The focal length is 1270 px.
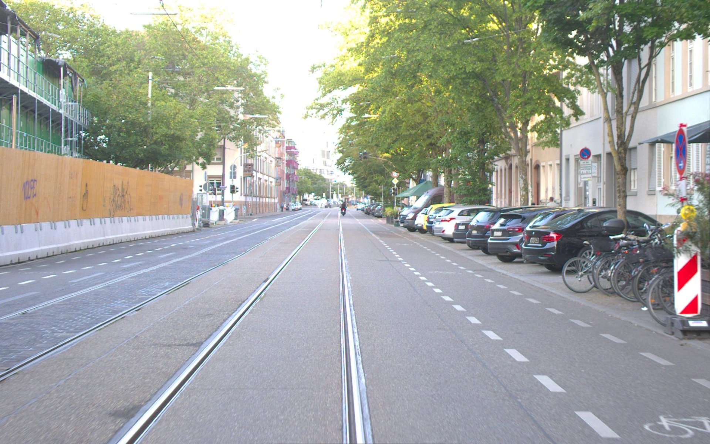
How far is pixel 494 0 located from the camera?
39.8 metres

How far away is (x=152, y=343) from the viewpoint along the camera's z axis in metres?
13.6

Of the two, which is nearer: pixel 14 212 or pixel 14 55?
pixel 14 212

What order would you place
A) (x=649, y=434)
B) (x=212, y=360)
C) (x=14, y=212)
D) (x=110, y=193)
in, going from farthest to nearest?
(x=110, y=193) > (x=14, y=212) > (x=212, y=360) > (x=649, y=434)

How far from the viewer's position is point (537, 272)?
1174 inches

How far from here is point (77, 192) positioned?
131ft

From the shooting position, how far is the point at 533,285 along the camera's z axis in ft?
83.4

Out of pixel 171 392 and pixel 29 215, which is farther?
pixel 29 215

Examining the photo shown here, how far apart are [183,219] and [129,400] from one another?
2218 inches

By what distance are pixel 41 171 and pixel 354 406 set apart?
1062 inches

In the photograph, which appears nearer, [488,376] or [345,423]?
[345,423]

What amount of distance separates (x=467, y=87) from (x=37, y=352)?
3228cm

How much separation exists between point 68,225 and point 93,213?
12.6 feet

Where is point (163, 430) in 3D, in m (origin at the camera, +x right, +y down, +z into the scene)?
(-1.27, 1.42, 8.50)

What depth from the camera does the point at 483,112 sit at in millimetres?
44542

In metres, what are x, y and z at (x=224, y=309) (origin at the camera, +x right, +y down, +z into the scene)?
(-1.82, 1.30, 18.01)

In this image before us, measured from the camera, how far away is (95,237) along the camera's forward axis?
42.6 meters

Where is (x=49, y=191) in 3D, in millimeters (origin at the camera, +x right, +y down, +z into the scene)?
(-8648, -736, 36112)

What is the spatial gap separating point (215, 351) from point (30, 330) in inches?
121

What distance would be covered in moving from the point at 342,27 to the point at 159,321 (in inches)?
2183

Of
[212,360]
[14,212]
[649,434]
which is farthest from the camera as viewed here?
[14,212]

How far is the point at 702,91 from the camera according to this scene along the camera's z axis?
37751 mm

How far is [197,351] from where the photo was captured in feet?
42.6
